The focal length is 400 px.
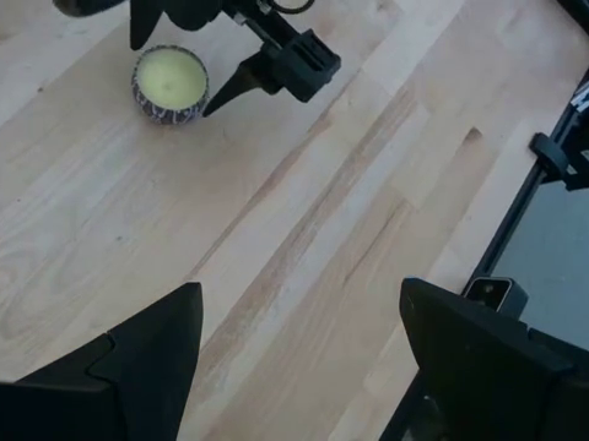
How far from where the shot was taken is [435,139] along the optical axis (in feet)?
1.469

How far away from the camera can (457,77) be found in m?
0.473

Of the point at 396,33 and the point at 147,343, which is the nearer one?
the point at 147,343

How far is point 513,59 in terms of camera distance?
51.3cm

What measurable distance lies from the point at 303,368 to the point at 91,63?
0.323 metres

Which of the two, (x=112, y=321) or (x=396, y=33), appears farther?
(x=396, y=33)

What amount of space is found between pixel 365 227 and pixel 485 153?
18.4 cm

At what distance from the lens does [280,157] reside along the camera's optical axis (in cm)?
37.6

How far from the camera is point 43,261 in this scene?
0.290 meters

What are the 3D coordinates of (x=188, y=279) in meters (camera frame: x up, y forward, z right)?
(-0.050, 0.329, -0.090)

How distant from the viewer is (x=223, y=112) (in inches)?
14.26

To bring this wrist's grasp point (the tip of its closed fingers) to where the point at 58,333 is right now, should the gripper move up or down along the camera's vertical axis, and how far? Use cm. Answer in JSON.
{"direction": "down", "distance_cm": 6.7}

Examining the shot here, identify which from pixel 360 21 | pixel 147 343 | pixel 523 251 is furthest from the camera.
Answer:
pixel 523 251

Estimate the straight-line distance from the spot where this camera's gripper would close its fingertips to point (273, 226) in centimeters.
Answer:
25.5

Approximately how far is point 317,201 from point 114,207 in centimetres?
18.2

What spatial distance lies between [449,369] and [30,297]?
306mm

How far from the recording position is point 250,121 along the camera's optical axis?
0.371 metres

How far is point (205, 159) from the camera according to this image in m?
0.349

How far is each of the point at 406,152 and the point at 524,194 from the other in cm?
16.4

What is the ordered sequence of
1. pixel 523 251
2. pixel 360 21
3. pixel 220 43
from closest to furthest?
pixel 220 43
pixel 360 21
pixel 523 251

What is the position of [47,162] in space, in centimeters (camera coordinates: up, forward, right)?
(4.7, 30.1, -19.7)

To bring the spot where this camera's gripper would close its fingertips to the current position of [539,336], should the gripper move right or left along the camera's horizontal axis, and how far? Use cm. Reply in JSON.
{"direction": "right", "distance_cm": 4.3}

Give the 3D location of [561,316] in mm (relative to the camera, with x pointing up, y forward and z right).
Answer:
(-379, 1633, 1042)

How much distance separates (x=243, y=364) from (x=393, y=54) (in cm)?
35.7

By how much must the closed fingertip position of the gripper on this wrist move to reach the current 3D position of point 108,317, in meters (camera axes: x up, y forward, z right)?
(-0.057, 0.192, -0.148)

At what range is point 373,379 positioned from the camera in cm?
37.9

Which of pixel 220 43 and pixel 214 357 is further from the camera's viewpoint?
pixel 220 43
